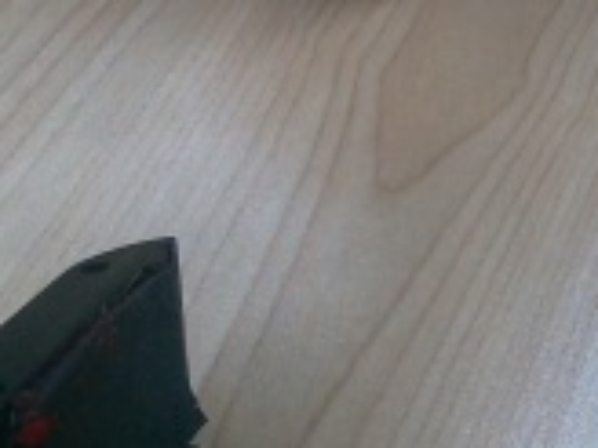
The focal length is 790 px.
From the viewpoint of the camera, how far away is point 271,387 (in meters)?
0.107

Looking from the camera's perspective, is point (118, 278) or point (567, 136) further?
point (567, 136)

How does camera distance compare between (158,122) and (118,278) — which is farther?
(158,122)

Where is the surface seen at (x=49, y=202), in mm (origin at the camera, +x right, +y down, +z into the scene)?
(-36, -3, 125)

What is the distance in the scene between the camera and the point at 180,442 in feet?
0.332

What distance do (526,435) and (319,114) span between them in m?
0.062

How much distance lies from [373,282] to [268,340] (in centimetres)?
1.7

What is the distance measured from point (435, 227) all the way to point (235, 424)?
4.2 centimetres

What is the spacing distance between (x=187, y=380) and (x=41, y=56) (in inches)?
2.68

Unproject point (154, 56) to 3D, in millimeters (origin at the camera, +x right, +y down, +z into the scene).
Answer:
(-23, -28, 140)

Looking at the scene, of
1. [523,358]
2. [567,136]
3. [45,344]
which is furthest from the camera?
[567,136]

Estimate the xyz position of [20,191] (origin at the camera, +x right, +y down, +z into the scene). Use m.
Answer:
(-0.041, -0.005, 0.126)

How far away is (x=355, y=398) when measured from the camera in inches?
4.16

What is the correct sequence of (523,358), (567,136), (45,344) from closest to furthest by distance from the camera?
(45,344) < (523,358) < (567,136)

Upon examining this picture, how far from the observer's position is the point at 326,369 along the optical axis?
0.108m

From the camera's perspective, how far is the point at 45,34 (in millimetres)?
143

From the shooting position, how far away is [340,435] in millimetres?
103

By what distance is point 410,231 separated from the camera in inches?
4.71

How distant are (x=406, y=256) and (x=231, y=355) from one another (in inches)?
1.15

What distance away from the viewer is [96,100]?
13.5cm

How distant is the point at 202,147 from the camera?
0.424ft

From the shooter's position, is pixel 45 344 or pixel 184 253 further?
pixel 184 253
